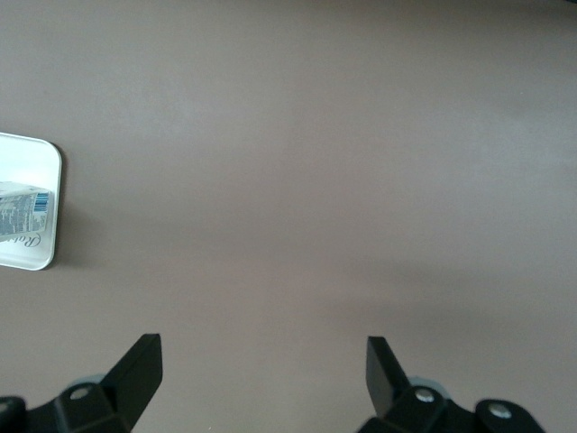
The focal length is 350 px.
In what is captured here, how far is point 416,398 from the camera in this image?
0.337ft

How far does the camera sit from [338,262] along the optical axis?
59.0cm

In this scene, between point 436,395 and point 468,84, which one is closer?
point 436,395

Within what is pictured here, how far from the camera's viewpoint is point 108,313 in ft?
1.995

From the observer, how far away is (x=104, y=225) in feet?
1.927

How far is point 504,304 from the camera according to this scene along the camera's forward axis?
59.6 centimetres

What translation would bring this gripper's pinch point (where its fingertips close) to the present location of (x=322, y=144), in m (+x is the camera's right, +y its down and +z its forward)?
(0.062, -0.178, 0.401)

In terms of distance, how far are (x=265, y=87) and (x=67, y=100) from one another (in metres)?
0.323

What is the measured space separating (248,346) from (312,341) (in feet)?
0.371

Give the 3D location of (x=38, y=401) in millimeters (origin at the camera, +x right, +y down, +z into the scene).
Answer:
(-461, 336, 632)

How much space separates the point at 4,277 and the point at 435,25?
83.0cm

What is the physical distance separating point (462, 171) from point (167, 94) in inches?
19.50

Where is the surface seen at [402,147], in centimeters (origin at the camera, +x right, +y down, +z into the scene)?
(18.1, -11.4, 56.3)

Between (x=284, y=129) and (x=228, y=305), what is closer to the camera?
(x=284, y=129)

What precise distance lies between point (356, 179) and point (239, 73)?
253mm

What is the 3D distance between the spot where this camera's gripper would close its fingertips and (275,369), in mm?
501

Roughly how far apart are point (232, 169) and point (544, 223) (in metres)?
0.528

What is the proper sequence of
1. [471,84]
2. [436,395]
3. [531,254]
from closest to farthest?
[436,395]
[471,84]
[531,254]

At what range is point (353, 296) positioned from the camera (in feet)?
1.962

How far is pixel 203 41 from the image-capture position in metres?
0.546

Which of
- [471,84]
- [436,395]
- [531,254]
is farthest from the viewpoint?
[531,254]

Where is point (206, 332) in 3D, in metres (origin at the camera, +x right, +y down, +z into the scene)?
(-0.148, 0.201, 0.610)

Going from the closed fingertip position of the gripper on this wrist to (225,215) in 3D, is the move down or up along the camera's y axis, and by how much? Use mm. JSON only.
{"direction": "up", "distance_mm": 64}

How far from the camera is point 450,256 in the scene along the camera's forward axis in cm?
58.6

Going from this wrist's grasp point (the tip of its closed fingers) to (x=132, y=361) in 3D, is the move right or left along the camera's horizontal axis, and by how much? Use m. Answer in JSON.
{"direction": "left", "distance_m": 0.046}

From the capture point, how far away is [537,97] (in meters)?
0.550
